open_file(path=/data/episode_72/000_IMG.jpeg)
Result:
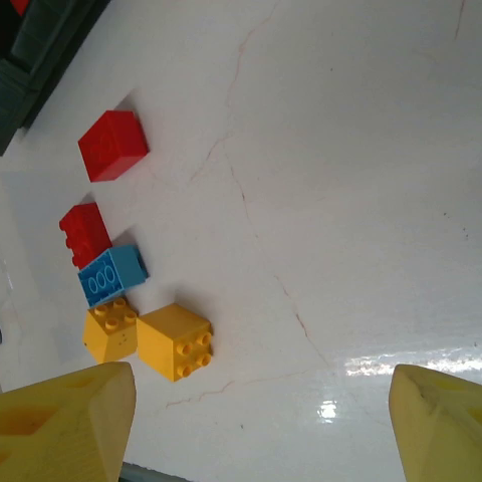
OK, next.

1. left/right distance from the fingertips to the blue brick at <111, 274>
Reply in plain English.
Roughly 11 cm to the left.
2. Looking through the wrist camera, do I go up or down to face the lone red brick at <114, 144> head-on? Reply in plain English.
Up, in its own frame.
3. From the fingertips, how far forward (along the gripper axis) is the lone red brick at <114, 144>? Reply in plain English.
18 cm more.
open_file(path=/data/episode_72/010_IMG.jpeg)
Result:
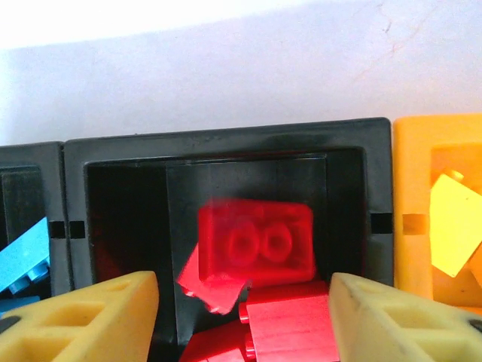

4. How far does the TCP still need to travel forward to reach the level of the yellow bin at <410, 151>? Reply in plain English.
It's 2 cm.
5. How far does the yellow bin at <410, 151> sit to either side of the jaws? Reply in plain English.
It's 5 cm to the right.
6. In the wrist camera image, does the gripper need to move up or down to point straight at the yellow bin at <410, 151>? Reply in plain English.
The gripper should go up.
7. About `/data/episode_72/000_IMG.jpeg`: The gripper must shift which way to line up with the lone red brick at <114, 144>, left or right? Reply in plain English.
That's left.
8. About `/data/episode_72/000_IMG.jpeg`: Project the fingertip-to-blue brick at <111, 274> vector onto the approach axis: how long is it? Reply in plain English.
Something like 18 cm.
